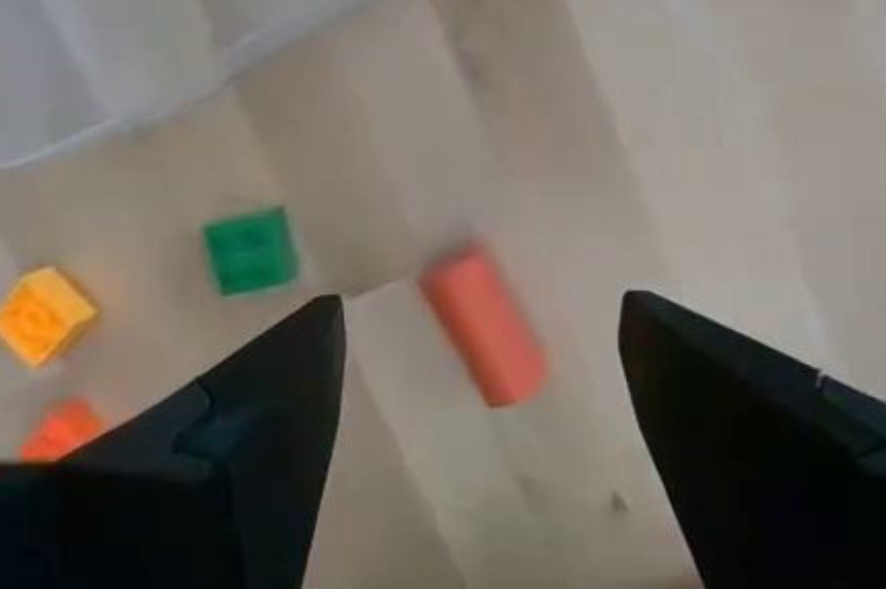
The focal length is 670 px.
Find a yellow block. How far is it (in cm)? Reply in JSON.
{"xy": [44, 314], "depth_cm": 30.2}
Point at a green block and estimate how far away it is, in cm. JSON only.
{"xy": [250, 246], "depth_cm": 28.1}
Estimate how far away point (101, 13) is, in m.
0.292
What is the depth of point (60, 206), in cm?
31.3
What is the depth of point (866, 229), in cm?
26.1
